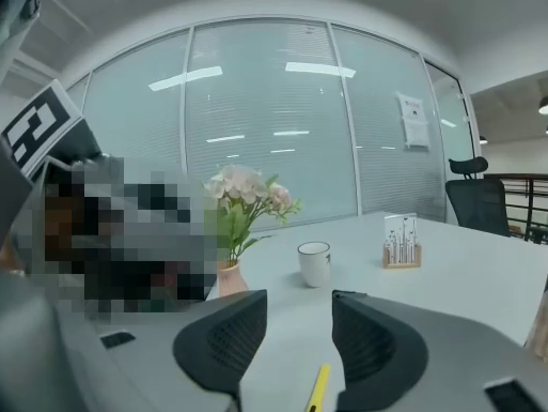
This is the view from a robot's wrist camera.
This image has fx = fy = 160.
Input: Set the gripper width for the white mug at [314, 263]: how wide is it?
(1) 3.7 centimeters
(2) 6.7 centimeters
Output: (2) 6.7 centimeters
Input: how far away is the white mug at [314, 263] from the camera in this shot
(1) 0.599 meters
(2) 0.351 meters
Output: (2) 0.351 meters
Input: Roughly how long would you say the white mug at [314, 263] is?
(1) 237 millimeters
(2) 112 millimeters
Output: (2) 112 millimeters
